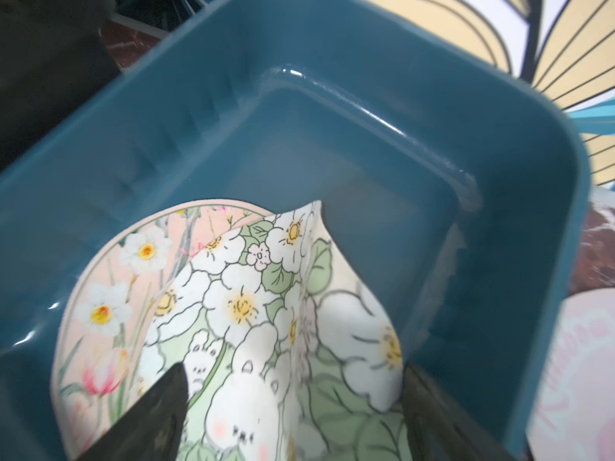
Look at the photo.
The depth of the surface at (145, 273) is 171 mm.
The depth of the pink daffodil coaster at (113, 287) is 167 mm.
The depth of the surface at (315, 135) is 223 mm.
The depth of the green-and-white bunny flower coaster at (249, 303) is 165 mm.
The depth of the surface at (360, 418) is 88 mm.
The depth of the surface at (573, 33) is 182 mm.
